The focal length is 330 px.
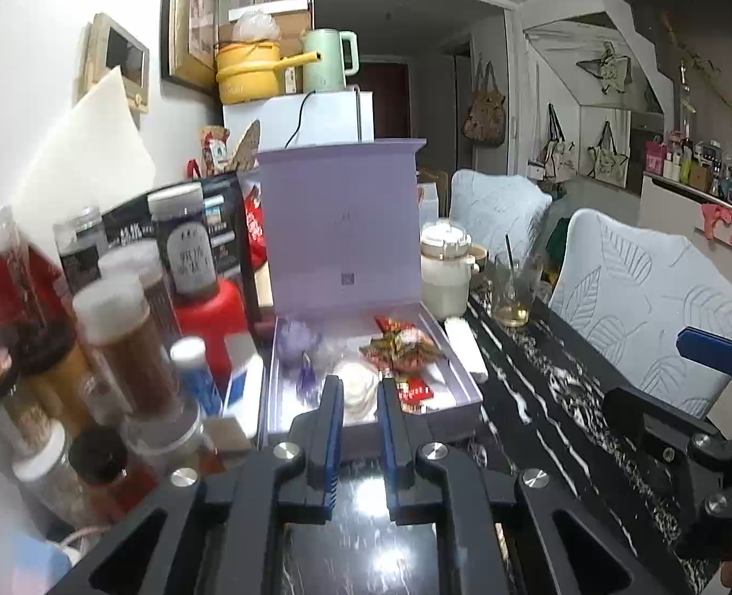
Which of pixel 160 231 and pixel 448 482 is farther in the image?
pixel 160 231

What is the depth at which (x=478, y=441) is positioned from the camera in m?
0.328

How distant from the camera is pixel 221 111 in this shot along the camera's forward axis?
1128 millimetres

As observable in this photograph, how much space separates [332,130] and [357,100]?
13.4 centimetres

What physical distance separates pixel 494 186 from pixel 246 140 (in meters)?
0.673

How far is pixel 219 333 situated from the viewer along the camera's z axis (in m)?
0.317

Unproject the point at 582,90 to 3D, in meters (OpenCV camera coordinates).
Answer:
(1.556, -1.479, 1.640)

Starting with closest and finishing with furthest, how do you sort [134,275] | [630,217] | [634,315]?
1. [134,275]
2. [634,315]
3. [630,217]

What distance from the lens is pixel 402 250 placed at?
473 mm

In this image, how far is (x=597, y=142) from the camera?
1823 millimetres

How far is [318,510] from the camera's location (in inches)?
2.57

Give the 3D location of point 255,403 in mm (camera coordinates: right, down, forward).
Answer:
(-99, 95, 277)

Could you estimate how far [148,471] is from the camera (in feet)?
0.674

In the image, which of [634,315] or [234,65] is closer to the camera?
[634,315]

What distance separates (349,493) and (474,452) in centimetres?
13.8

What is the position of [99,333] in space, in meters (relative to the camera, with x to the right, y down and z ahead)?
(-0.178, 0.024, 0.168)

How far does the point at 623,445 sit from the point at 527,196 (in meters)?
0.632

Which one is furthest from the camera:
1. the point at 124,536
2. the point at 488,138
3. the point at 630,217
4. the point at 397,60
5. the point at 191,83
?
the point at 397,60

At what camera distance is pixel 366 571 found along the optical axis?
20.6cm

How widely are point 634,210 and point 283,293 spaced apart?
2236mm

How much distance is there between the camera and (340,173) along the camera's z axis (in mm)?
429

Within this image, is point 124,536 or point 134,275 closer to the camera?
point 124,536

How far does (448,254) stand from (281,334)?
267mm
